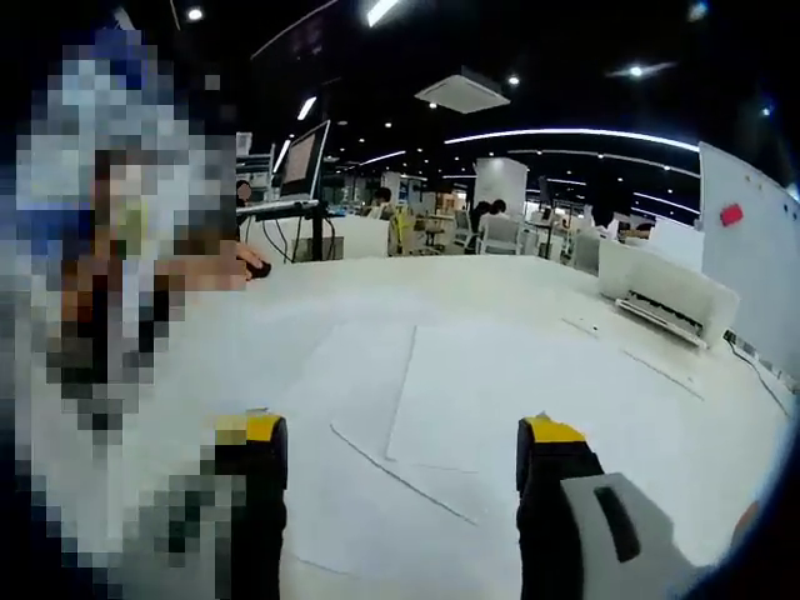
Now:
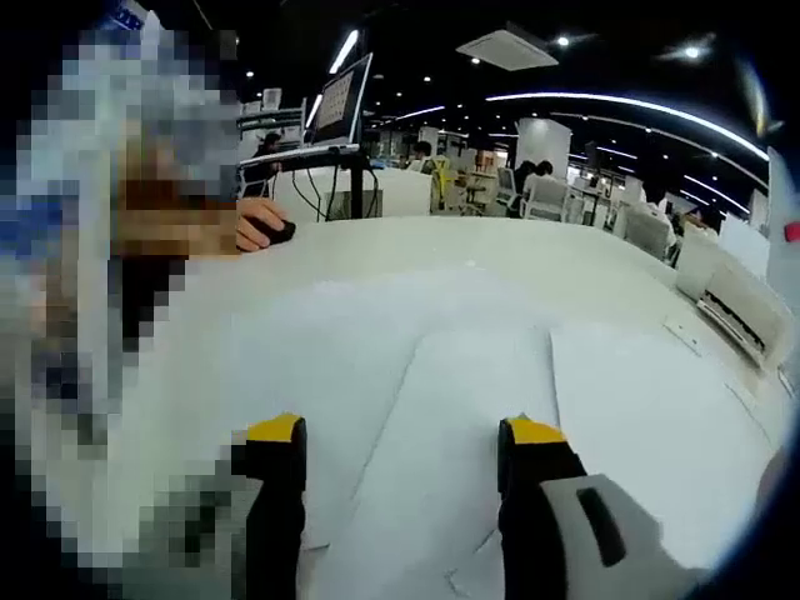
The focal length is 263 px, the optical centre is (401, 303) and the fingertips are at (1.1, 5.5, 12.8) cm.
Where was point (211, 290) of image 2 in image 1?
[210, 314]
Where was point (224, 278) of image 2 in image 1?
[221, 303]
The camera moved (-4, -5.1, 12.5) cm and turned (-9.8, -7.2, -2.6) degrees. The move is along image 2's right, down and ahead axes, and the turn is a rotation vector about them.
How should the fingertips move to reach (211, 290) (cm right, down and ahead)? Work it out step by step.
In image 1: (210, 314)
Lens distortion: too large to triangulate
Depth ≈ 23.1 cm
Right of the camera ≈ -20.6 cm
Down from the camera ≈ -1.4 cm
From the fingertips = (right, down, depth) − fingertips = (-20.6, -1.4, 23.1) − (1.1, 5.5, 12.8) = (-21.7, -6.9, 10.3) cm
Between the fingers? no
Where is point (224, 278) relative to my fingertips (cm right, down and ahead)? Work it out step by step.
In image 1: (221, 303)
Lens distortion: too large to triangulate
Depth ≈ 25.5 cm
Right of the camera ≈ -20.7 cm
Down from the camera ≈ -2.9 cm
From the fingertips = (right, down, depth) − fingertips = (-20.7, -2.9, 25.5) − (1.1, 5.5, 12.8) = (-21.8, -8.4, 12.7) cm
Between the fingers? no
